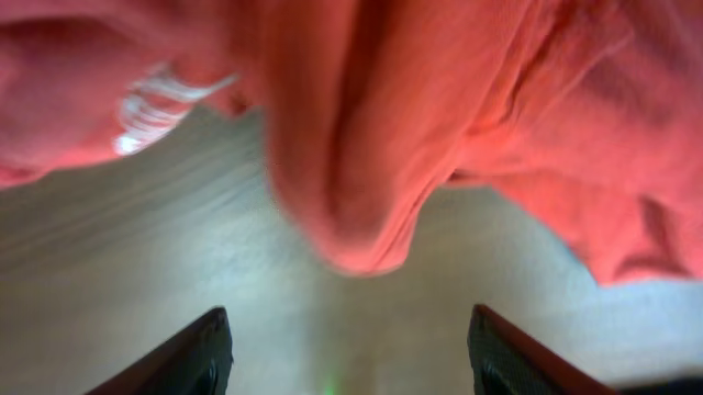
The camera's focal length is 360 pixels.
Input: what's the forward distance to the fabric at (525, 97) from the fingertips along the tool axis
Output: 4.2 cm
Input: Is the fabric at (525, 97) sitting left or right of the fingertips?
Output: right
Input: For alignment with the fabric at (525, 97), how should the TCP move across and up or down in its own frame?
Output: 5.4 cm right and 5.2 cm up
